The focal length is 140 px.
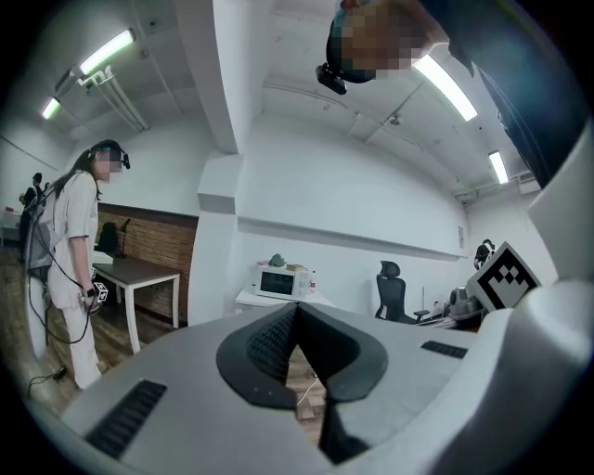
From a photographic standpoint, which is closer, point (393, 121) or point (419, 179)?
point (393, 121)

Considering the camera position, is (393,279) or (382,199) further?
(382,199)

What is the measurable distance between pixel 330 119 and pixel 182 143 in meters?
2.149

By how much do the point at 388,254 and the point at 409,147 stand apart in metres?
1.875

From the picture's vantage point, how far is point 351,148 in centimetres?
183.6

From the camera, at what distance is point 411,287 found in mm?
1916

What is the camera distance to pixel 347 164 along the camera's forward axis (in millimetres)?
1778

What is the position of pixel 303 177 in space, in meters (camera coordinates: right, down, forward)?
(0.103, -0.715, 1.628)

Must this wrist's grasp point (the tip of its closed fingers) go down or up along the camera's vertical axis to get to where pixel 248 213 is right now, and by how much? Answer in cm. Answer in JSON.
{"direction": "up", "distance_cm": 29.6}

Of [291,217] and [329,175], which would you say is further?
[329,175]

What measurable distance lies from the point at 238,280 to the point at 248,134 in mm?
1783

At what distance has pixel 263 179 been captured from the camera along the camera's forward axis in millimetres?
1533

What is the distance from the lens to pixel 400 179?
77.56 inches

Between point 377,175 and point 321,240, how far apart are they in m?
1.354

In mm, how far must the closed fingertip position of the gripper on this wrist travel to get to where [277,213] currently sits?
1456

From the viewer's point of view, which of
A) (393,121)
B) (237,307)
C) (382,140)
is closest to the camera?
(237,307)

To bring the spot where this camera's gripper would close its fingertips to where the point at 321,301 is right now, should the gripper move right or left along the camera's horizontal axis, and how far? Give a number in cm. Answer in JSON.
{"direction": "right", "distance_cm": 23.1}

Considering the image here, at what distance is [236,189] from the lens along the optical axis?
1.286 m

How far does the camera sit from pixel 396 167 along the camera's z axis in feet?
6.538

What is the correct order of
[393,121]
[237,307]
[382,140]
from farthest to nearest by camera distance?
[382,140]
[393,121]
[237,307]

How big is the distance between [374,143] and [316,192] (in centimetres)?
152.0

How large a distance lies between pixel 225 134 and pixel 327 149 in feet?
4.334

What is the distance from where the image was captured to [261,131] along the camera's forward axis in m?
1.606

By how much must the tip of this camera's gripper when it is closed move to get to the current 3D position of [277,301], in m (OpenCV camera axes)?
(-0.156, 0.476, 0.944)

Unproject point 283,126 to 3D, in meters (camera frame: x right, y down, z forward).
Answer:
(-0.168, -1.550, 1.674)

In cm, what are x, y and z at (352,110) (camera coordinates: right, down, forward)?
(77.4, -171.6, 145.0)

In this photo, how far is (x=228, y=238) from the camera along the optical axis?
4.478ft
